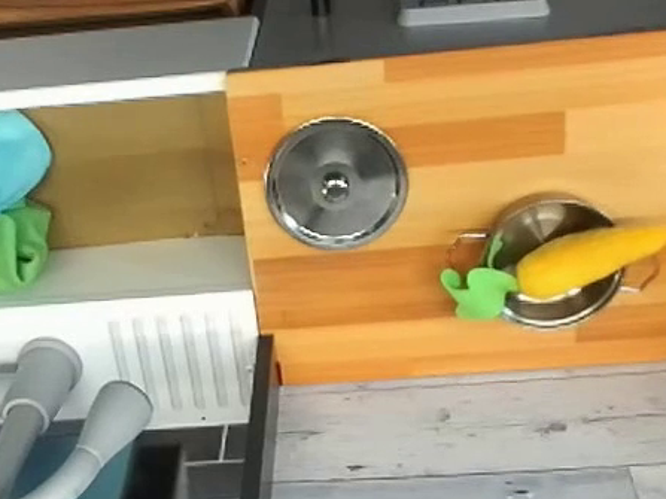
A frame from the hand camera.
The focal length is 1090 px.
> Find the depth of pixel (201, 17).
approx. 95.6 centimetres
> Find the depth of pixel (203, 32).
approx. 88.0 centimetres
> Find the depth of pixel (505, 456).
approx. 73.4 centimetres
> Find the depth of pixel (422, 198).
approx. 77.0 centimetres
